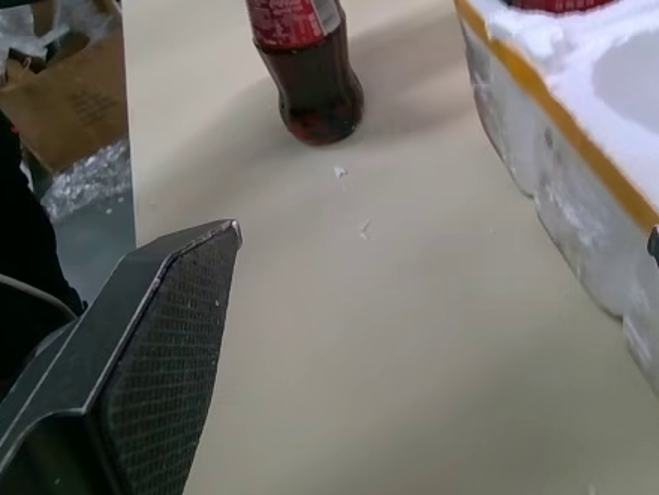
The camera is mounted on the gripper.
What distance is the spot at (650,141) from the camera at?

Approximately 0.187 meters

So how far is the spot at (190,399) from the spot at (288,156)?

Approximately 0.323 meters

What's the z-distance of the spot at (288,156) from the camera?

Approximately 0.392 meters

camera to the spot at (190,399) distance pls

Approximately 0.079 meters

